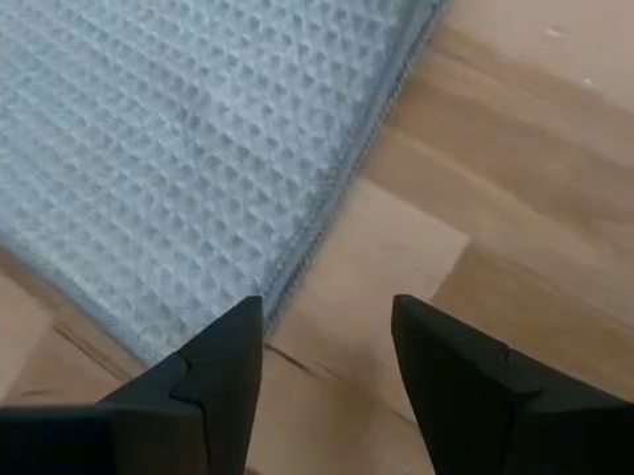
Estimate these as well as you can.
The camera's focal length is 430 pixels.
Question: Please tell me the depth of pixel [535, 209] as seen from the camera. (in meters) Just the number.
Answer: 0.117

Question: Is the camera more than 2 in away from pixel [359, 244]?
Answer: Yes

